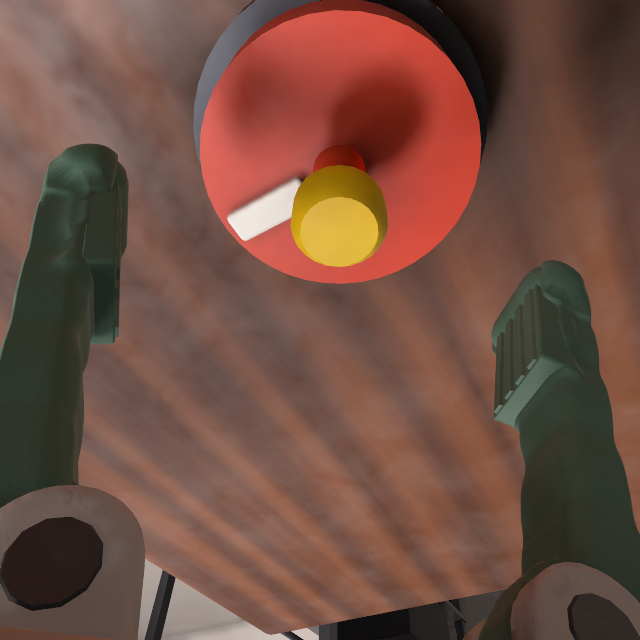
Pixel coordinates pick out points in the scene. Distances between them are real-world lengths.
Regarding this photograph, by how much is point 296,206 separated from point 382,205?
2.4 centimetres

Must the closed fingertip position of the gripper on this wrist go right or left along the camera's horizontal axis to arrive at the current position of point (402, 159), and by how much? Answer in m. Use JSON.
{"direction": "right", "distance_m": 0.026}

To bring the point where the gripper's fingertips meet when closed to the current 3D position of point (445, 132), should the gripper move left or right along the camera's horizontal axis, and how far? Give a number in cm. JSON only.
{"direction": "right", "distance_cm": 3.9}

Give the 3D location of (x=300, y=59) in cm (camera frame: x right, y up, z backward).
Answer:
(-0.6, 7.9, -15.5)

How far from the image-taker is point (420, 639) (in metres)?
1.50

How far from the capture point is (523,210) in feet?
0.75

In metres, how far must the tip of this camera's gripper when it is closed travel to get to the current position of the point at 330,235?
0.01

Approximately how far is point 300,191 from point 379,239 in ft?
0.09

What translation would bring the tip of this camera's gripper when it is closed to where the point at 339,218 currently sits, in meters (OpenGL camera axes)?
(0.003, 0.010, -0.006)

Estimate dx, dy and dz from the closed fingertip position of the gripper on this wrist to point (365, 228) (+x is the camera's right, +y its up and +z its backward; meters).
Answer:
(0.010, 0.008, -0.008)

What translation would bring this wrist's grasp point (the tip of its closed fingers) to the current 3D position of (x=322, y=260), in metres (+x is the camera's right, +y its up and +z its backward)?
(-0.002, 0.000, -0.015)

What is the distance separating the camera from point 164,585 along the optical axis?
1376mm

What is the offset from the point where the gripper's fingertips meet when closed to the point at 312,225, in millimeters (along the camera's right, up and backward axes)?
(-4, 9, -8)

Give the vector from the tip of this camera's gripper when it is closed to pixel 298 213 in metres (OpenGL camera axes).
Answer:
(-0.008, 0.012, -0.008)

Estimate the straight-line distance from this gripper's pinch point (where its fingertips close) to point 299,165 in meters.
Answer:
0.06

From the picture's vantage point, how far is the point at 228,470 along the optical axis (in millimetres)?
362

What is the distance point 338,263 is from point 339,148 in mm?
44

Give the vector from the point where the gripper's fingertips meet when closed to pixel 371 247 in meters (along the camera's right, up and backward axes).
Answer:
(0.012, 0.003, -0.012)

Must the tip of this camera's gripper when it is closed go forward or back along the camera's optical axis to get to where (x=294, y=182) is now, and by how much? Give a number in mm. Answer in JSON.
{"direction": "forward", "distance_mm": 41}

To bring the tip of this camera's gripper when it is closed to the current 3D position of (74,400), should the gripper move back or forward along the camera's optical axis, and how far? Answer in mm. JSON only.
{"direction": "back", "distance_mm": 62}
